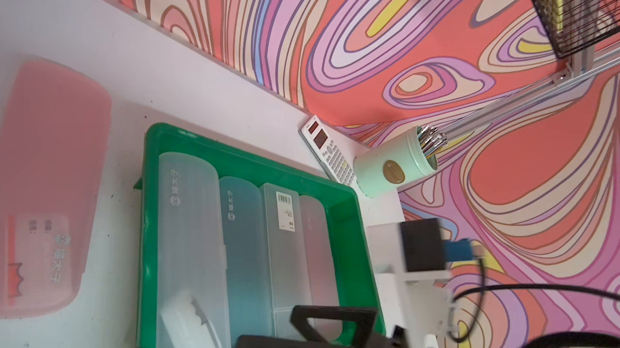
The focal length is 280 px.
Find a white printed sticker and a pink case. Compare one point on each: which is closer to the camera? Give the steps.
White printed sticker: at (282, 197), depth ~ 41.9 cm
Pink case: at (18, 266), depth ~ 20.6 cm
Comparison: 20.6 < 41.9
Closer to the camera: pink case
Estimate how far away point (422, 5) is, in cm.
45.7
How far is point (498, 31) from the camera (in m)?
0.524
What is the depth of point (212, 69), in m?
0.441
